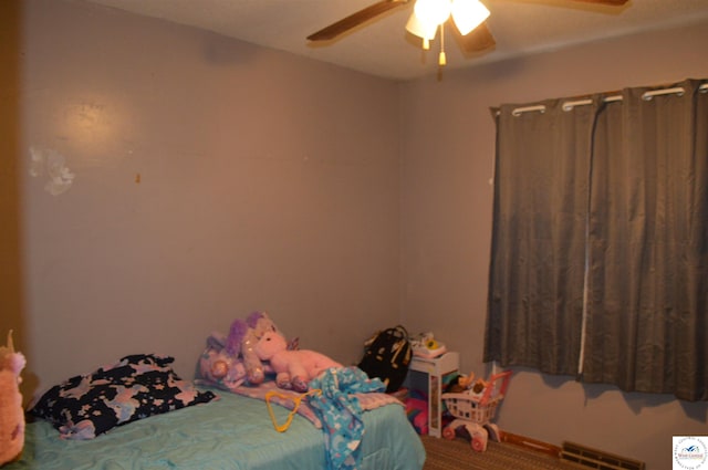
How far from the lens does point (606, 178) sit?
11.3 ft

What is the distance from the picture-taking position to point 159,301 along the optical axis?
10.4 feet

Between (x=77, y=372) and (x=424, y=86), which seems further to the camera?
(x=424, y=86)

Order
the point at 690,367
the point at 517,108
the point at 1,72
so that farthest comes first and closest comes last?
the point at 517,108 > the point at 690,367 > the point at 1,72

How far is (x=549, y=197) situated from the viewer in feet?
12.1

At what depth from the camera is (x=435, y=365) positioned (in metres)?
4.02

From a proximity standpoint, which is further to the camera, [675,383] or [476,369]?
[476,369]

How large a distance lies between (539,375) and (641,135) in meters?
1.67

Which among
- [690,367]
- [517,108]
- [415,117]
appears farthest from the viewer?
[415,117]

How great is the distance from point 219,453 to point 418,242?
8.40 feet

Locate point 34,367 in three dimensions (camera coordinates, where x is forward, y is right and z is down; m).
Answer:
(2.70, -1.52, 0.63)

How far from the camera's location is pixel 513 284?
12.6 ft

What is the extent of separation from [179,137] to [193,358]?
1.28 m

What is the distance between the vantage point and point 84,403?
101 inches

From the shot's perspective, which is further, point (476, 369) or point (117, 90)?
point (476, 369)

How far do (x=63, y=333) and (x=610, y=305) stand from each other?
3032mm

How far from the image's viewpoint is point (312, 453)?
8.46 feet

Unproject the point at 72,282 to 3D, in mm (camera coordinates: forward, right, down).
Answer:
(2826, -1403, 237)

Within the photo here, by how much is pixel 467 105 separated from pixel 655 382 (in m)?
2.21

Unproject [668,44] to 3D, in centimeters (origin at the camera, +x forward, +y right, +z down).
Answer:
(327, 181, -110)

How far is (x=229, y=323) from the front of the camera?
347 cm

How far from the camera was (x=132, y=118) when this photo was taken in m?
3.03

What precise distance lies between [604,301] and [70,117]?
3.14 m
